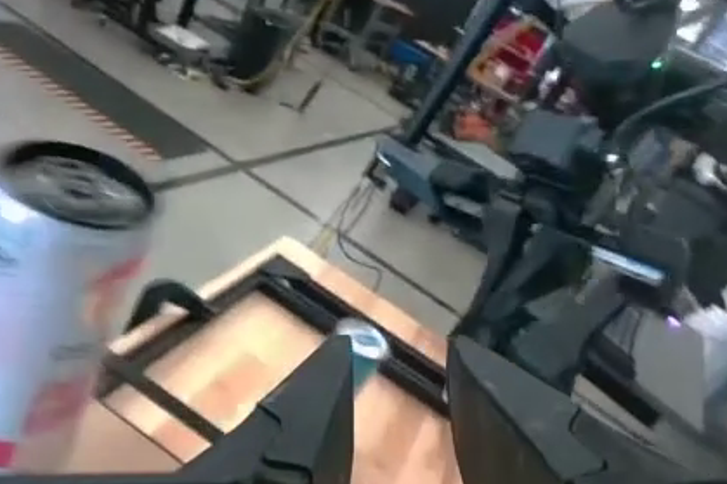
Which way should the end effector shift to line up with the can located at (39, 313), left or right? -> left
Quick check: fingertips to the can located at (39, 313), along the approach axis, how far? (Unit: centimeters) -> 8.0
